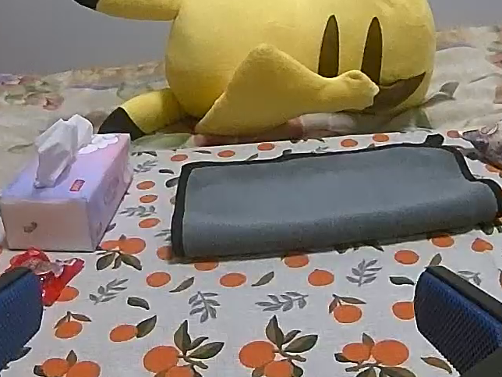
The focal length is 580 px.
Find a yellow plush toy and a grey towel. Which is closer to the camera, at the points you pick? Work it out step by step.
Yellow plush toy: at (263, 46), depth ≈ 68.9 cm
Grey towel: at (402, 190), depth ≈ 54.4 cm
Compare the depths: 54.4 < 68.9
Closer: grey towel
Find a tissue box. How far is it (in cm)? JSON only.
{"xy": [68, 215], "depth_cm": 50.1}
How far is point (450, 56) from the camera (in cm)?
103.6
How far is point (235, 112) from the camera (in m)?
0.741
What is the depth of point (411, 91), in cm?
79.2
